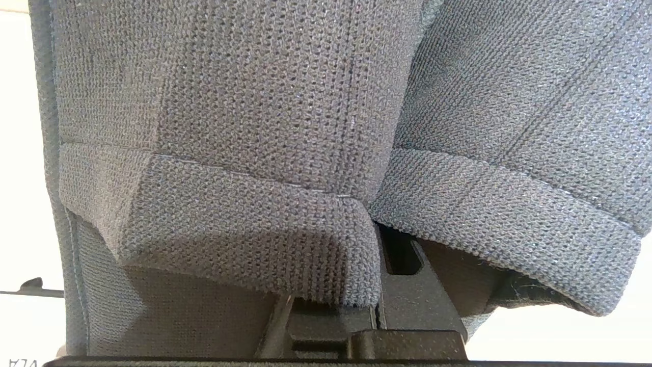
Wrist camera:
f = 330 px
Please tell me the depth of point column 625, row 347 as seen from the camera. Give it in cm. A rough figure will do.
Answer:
62 cm
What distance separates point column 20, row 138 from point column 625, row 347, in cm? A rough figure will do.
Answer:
130 cm
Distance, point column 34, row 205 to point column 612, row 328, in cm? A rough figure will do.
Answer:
117 cm
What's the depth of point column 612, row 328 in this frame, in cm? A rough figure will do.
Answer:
63 cm
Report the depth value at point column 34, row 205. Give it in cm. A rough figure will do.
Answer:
65 cm
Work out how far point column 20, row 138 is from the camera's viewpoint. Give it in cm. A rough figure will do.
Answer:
70 cm
